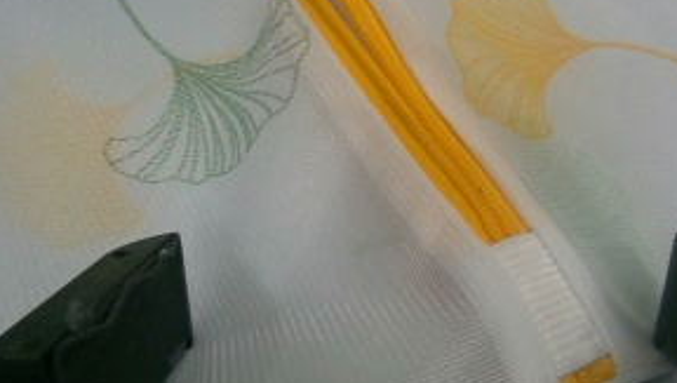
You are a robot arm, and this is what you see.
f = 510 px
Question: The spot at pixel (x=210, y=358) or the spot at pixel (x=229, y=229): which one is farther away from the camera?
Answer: the spot at pixel (x=229, y=229)

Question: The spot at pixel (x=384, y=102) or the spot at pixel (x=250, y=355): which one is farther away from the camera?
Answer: the spot at pixel (x=384, y=102)

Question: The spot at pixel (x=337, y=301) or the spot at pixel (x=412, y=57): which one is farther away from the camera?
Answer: the spot at pixel (x=412, y=57)

